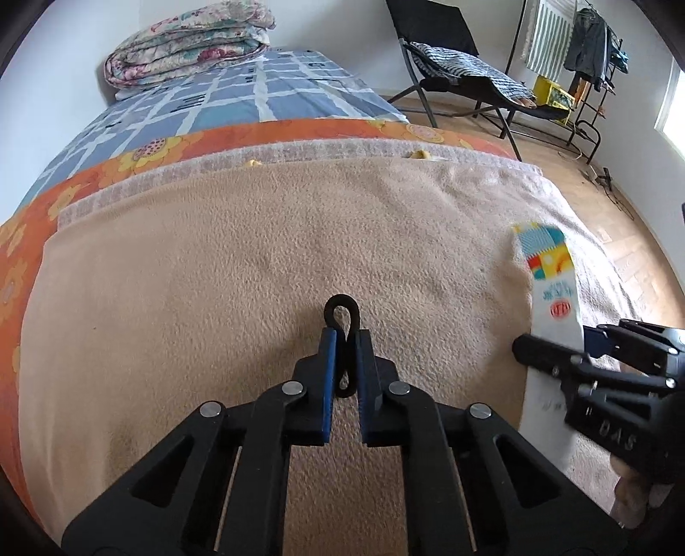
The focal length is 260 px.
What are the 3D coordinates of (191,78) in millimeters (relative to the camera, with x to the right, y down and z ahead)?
(-571, -719, 667)

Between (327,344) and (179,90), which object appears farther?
(179,90)

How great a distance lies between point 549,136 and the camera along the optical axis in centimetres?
161.4

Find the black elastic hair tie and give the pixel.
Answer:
(343, 338)

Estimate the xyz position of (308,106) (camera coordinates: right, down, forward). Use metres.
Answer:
(-0.063, -0.297, 0.411)

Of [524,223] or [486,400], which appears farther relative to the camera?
[524,223]

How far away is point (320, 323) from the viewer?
0.13 metres

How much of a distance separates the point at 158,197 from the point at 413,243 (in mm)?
207

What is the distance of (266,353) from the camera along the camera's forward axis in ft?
0.40

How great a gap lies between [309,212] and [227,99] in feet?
1.60

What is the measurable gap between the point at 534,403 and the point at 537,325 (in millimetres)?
51

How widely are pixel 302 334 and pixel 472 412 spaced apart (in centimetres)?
8.9

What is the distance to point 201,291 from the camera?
13.5cm

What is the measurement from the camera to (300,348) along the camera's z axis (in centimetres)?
12.5

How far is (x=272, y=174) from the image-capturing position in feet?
0.66

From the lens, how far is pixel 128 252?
5.62 inches

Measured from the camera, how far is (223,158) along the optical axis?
0.689 feet

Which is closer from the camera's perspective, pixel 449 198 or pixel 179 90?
pixel 449 198
